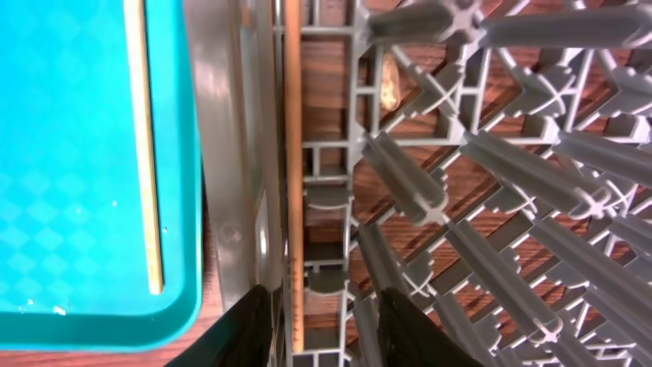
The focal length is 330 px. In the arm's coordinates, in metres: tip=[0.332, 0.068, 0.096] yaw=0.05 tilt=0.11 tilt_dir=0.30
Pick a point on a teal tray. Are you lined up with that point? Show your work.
Teal tray: at (73, 271)
Going straight down, the gripper lands at: (307, 186)
Error right in the picture ≈ -0.142 m
Error up in the picture ≈ -0.059 m
Picture right, in the arm's axes = (cos(yaw), sin(yaw)) = (cos(0.05), sin(0.05)) = (0.999, 0.050)
Picture up, in the arm's axes = (-sin(yaw), cos(yaw)) = (-0.050, 0.999)
Move = error right × picture right + error up × picture up = -0.142 × (0.999, 0.050) + (-0.059) × (-0.050, 0.999) = (-0.139, -0.066) m
Target = tip + move = (0.332, 0.068) + (-0.139, -0.066) = (0.193, 0.002) m
Length of the move = √((-0.139)² + (-0.066)²) = 0.154 m
Lined up (within 0.02 m)? 0.154 ≥ 0.02, so no
